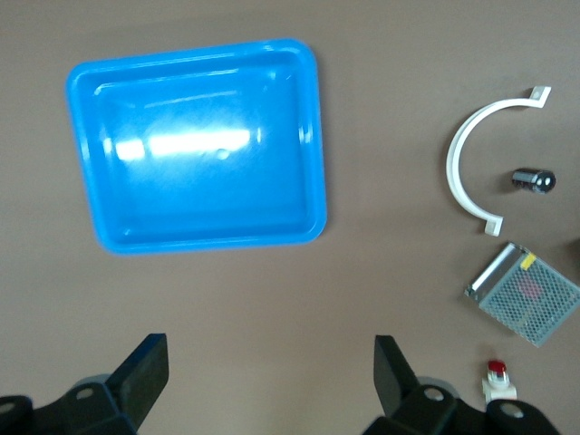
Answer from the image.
1. do i go right to grab the blue tray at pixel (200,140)? (yes/no)
No
2. From the fingertips, how far forward (along the gripper axis) is the blue tray?
About 0.345 meters
3. which way in the cam pic up or down so the jaws face the blue tray
Up
